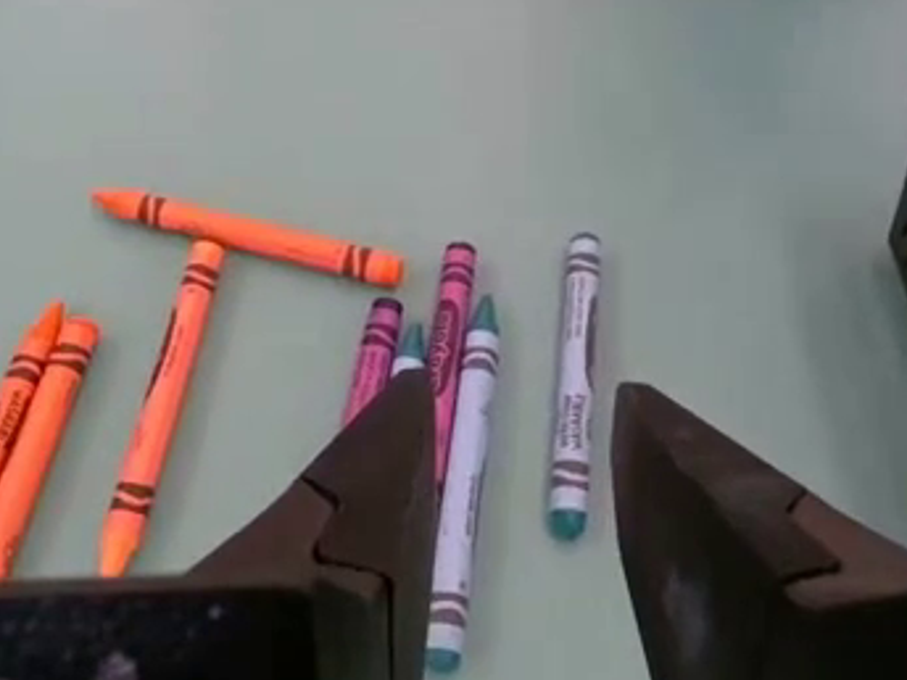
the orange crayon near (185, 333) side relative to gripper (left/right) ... left
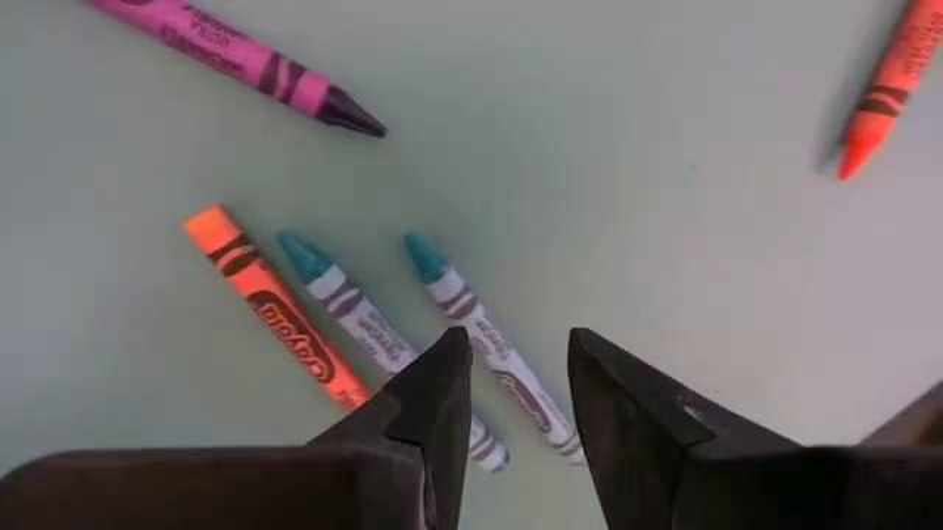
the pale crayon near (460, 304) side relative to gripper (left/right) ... left
